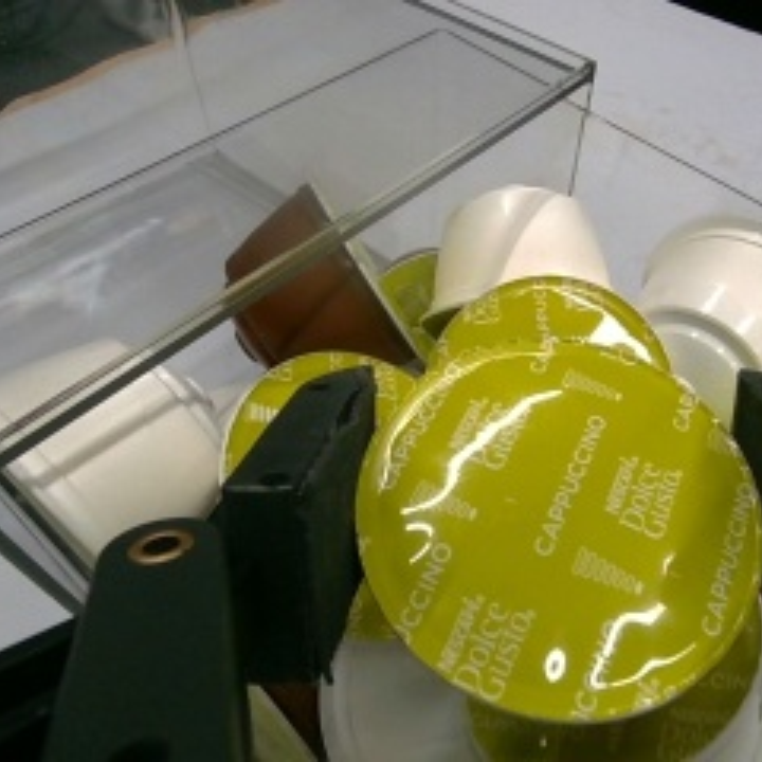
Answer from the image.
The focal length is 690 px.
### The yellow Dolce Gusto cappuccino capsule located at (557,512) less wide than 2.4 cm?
no

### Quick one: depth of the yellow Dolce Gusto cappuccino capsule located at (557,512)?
Depth: 8.8 cm.

